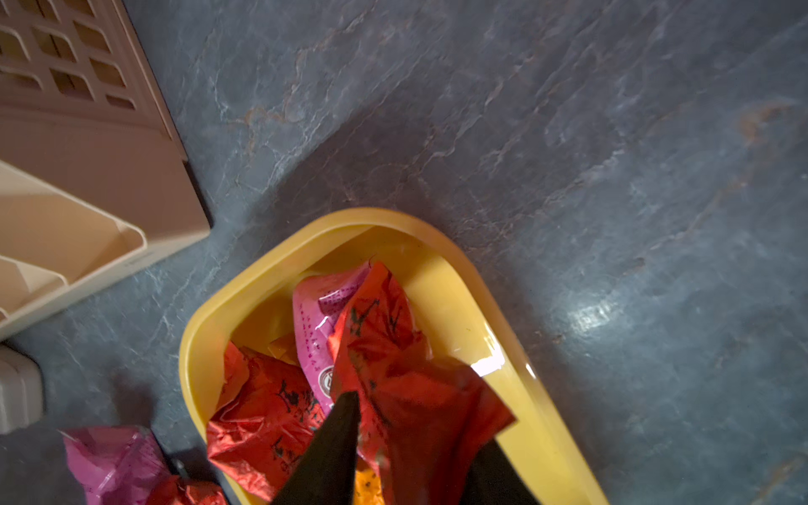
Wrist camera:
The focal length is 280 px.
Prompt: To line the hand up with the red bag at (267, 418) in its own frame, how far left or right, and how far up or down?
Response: It's 6.5 centimetres to the left and 4.3 centimetres down in the gripper's frame.

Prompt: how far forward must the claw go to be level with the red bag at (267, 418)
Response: Roughly 2.7 centimetres.

